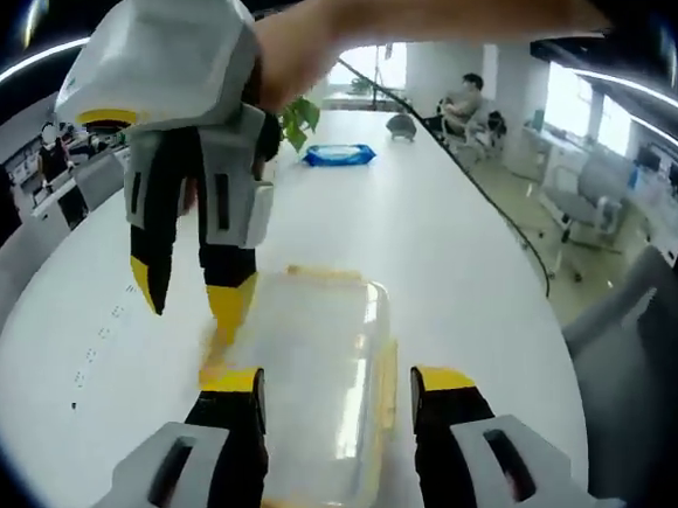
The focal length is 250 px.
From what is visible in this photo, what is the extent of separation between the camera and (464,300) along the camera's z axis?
0.27 meters

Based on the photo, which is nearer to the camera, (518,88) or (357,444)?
(357,444)

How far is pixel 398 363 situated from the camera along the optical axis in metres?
0.21

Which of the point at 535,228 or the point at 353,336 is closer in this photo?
the point at 353,336

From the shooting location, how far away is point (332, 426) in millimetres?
168

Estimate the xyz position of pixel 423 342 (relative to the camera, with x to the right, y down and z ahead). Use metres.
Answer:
(0.085, 0.089, 0.228)

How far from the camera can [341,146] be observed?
65.0 cm

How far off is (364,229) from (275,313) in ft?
0.63

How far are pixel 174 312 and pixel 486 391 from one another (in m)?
0.36

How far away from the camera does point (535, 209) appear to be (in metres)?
2.13

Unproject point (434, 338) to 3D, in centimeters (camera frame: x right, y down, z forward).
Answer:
(9.8, 8.6, 23.1)

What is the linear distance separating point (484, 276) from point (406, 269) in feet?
0.37

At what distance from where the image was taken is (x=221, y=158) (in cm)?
9.5

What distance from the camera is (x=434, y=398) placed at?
2.91 inches

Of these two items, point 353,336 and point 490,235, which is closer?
point 353,336

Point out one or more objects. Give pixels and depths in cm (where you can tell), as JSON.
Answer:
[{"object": "white table", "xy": [447, 265], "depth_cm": 31.4}, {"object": "yellow latches", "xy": [386, 370], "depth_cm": 20.8}, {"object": "blue packet", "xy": [340, 154], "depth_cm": 59.9}, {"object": "clear plastic food container", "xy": [312, 388]}]

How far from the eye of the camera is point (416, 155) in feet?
2.24

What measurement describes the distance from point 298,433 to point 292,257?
224 millimetres
